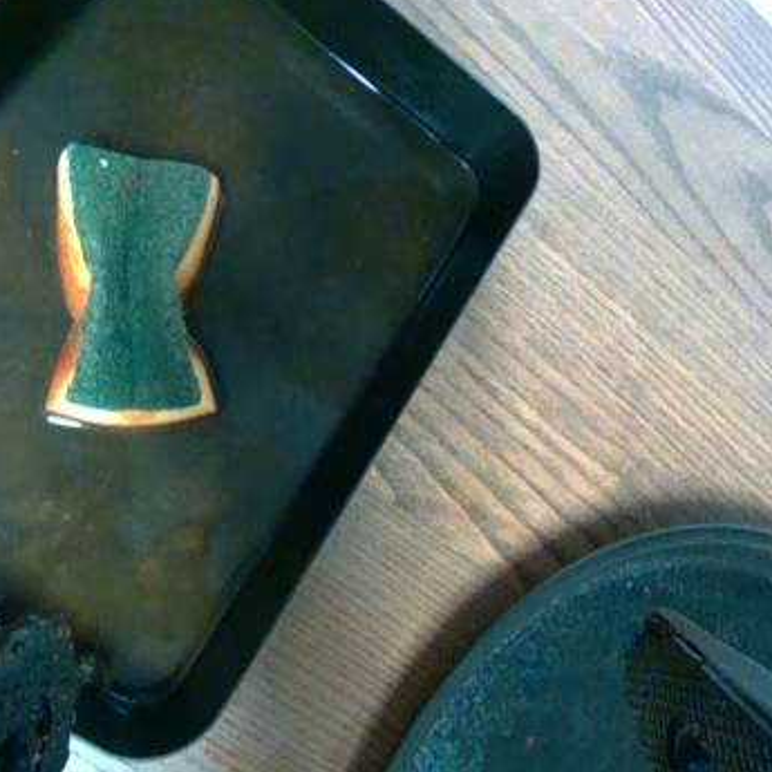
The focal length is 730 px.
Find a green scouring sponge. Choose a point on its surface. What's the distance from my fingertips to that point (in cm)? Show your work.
Where the fingertips would meet: pixel (345, 648), depth ~ 9.5 cm
Green scouring sponge: pixel (139, 202), depth ~ 24.3 cm
Ahead = object depth - fingertip depth = 24.3 - 9.5 = 14.8 cm
Right of the fingertips ~ -7.0 cm
Down from the fingertips ~ -9.7 cm
Straight-line distance = sqrt(ahead**2 + right**2 + down**2) = sqrt(14.8**2 + (-7.0)**2 + (-9.7)**2) = 19.0 cm
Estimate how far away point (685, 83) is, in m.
0.380
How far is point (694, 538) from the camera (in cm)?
32.0
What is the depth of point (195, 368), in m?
0.243
